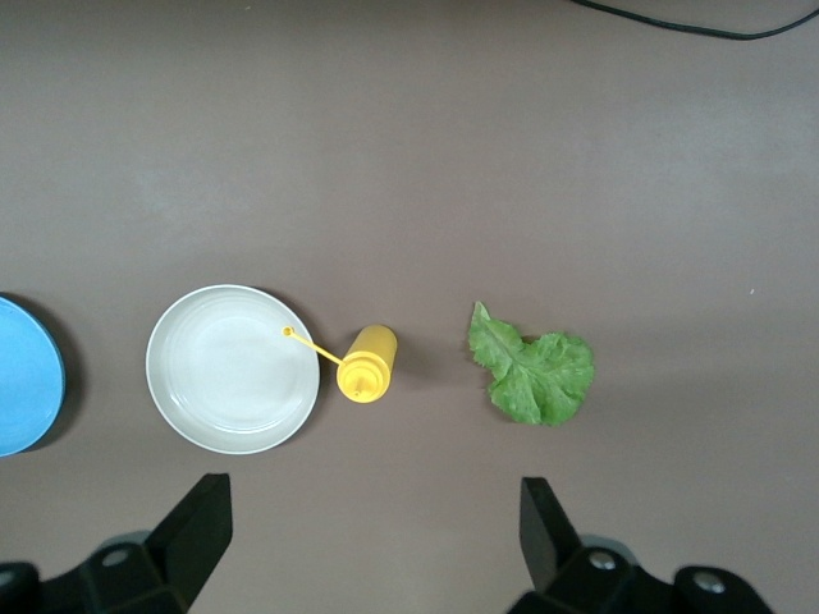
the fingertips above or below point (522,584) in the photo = above
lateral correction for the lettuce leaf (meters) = right: 0.165
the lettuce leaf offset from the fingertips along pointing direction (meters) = 0.395
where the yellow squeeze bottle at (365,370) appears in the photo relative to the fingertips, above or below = above
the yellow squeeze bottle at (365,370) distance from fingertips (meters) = 0.266
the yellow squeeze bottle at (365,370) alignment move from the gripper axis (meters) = left: 0.028, then down: 0.024
